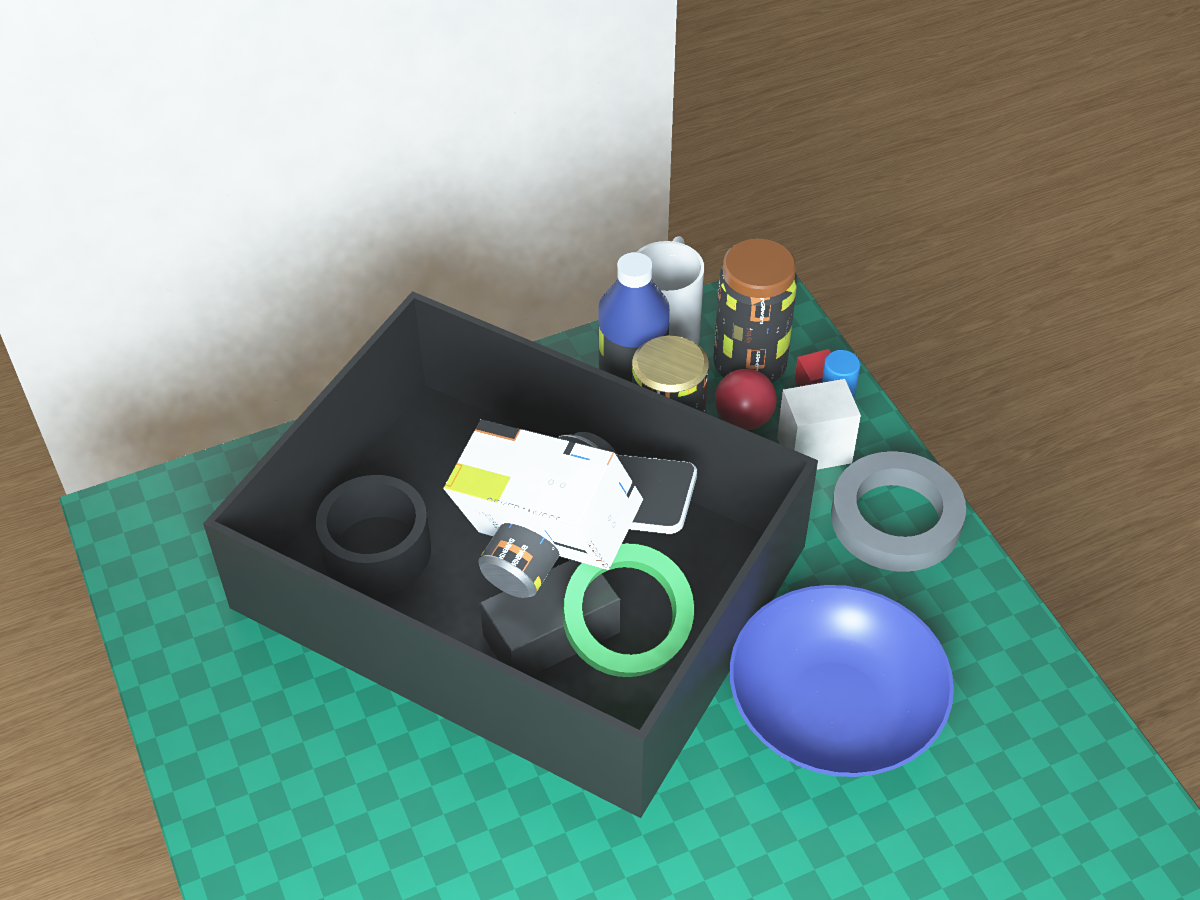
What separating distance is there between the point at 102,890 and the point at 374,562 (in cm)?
91.9

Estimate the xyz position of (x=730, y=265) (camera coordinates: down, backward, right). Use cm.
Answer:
(-16.6, -147.7, 11.7)

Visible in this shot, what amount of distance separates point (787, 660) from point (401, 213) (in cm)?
71.7

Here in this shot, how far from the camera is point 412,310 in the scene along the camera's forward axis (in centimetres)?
148.0

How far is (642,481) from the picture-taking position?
1.374 m

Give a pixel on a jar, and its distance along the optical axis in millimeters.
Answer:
(755, 308), 1476 millimeters

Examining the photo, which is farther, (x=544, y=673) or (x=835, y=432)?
(x=835, y=432)

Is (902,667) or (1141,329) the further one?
(1141,329)

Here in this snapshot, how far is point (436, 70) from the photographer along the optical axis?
167.7 centimetres

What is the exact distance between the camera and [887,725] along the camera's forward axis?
1.326 meters

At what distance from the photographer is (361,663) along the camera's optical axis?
52.98 inches

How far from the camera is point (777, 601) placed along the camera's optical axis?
1.358 meters

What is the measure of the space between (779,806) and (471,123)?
32.46 inches

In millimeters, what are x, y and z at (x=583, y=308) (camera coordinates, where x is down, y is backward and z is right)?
(-175, -2036, -20)

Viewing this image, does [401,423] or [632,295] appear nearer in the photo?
[632,295]

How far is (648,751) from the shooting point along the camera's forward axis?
121.4 centimetres

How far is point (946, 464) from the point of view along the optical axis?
2.477 meters

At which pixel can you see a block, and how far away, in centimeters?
(820,422), 144.9 centimeters

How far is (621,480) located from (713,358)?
334mm
